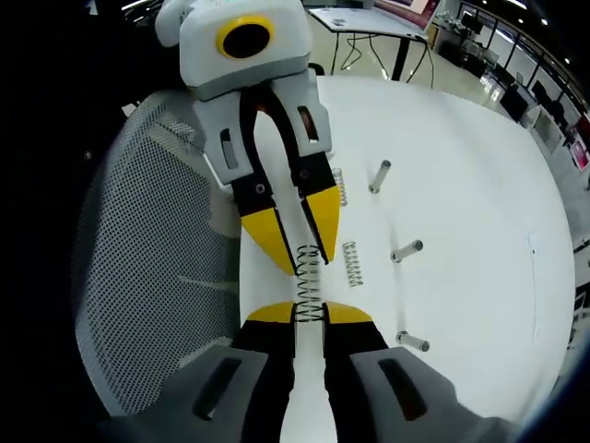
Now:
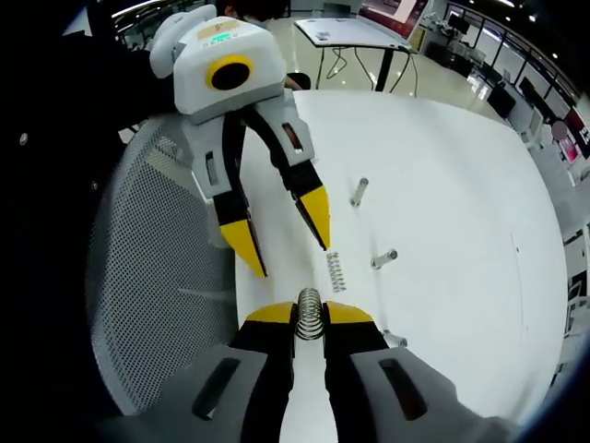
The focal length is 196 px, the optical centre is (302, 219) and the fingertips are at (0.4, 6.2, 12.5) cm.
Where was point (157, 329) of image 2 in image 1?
[151, 320]
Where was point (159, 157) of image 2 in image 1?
[164, 133]
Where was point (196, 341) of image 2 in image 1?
[195, 334]
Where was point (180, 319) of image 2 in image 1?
[178, 310]
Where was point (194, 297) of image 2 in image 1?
[196, 286]
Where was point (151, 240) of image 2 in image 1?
[149, 222]
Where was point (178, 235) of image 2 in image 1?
[179, 218]
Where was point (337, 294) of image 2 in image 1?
[353, 288]
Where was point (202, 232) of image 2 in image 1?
[205, 214]
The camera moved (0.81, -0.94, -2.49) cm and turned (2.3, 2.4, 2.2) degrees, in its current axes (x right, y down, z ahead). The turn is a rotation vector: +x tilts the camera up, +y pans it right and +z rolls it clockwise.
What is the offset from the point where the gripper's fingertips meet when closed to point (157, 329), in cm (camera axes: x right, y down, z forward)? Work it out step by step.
In image 1: (151, 320)
Lens distortion: too large to triangulate
Estimated depth ≈ 14.9 cm
Right of the camera ≈ -16.5 cm
Down from the camera ≈ 12.5 cm
From the fingertips = (right, down, depth) - fingertips = (-16.5, 12.5, 14.9) - (0.4, 6.2, 12.5) = (-16.9, 6.3, 2.4) cm
Between the fingers? no
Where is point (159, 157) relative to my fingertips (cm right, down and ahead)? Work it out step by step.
In image 1: (164, 133)
Lens distortion: too large to triangulate
Estimated depth ≈ 18.7 cm
Right of the camera ≈ -17.7 cm
Down from the camera ≈ -7.8 cm
From the fingertips = (right, down, depth) - fingertips = (-17.7, -7.8, 18.7) - (0.4, 6.2, 12.5) = (-18.1, -14.0, 6.2) cm
Between the fingers? no
